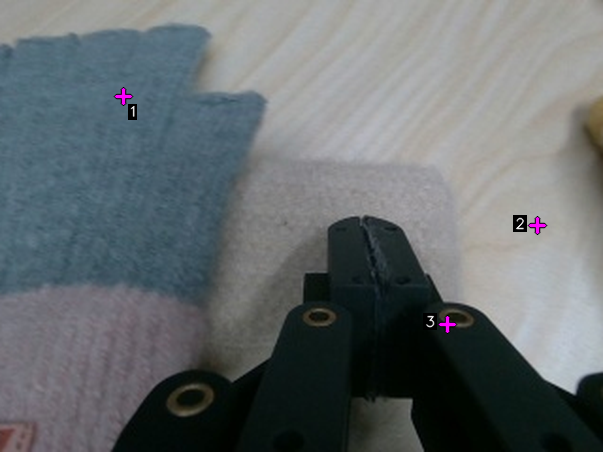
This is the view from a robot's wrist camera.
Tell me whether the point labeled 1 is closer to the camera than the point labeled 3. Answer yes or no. No.
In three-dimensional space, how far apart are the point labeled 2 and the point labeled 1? 14.3 centimetres.
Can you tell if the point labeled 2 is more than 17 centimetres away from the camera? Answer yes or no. No.
